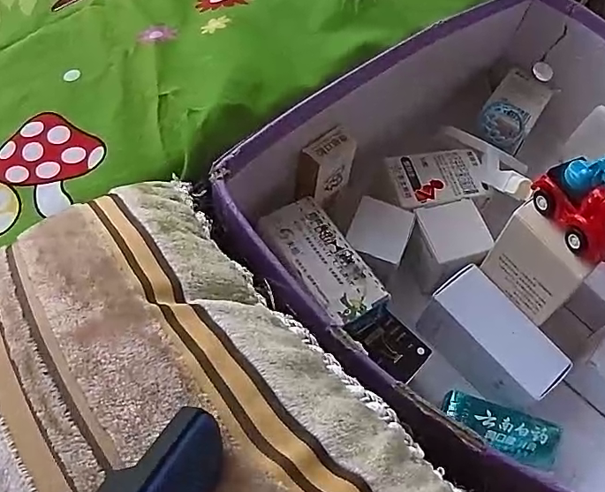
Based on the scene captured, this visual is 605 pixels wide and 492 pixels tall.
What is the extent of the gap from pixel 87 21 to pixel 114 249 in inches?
8.53

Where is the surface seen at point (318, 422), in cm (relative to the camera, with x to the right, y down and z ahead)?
(0.3, 4.2, 12.7)

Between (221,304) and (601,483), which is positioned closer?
(221,304)

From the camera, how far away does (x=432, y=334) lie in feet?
0.998

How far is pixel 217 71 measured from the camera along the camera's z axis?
10.83 inches

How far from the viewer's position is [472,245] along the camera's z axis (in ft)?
1.020

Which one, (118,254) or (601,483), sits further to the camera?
(601,483)

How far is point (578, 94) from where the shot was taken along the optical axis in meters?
0.385

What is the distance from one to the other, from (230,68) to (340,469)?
0.720 feet

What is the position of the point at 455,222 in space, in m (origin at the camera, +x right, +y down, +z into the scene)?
(0.092, -0.015, 0.319)

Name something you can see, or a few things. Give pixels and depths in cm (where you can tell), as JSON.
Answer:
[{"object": "striped towel", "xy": [270, 488], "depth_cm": 10.6}, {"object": "white carton", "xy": [535, 269], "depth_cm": 26.5}, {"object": "green cartoon sheet", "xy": [5, 4], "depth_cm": 32.0}, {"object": "teal packet", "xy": [503, 432]}]

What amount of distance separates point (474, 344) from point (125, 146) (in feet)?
0.685

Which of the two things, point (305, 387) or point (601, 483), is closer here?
point (305, 387)

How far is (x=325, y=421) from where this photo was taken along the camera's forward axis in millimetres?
128

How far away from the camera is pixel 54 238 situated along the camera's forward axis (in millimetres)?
167

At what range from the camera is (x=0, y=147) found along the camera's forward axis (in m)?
0.253

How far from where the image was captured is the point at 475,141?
0.352m

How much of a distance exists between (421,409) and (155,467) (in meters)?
0.121
